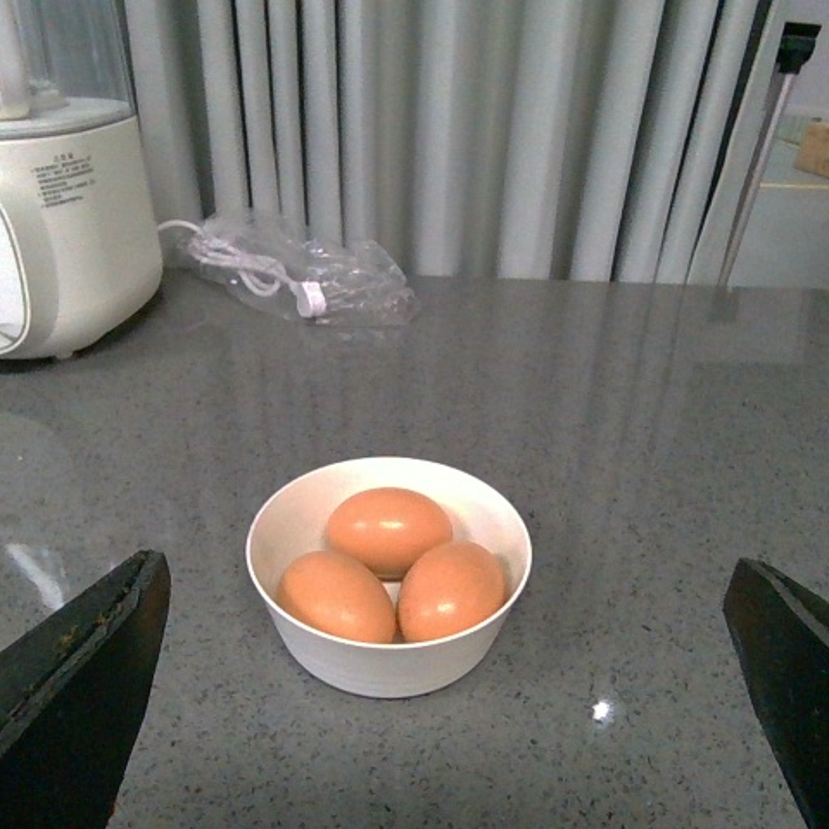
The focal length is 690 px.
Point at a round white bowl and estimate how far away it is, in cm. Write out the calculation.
Location: (289, 525)
Endpoints: (277, 629), (514, 510)
Apparent size = √((514 − 277)² + (629 − 510)²) = 265 px
True size ≈ 11.4 cm
Depth = focal length × true size / apparent size = 690 × 11.4 / 265 = 29.7 cm
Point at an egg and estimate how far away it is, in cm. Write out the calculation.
Location: (455, 586)
Endpoints: (398, 606), (501, 571)
Apparent size = √((501 − 398)² + (606 − 571)²) = 109 px
True size ≈ 4.4 cm
Depth = focal length × true size / apparent size = 690 × 4.4 / 109 = 27.9 cm
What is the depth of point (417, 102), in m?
0.671
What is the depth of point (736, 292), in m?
0.708
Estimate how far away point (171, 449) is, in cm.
43.8
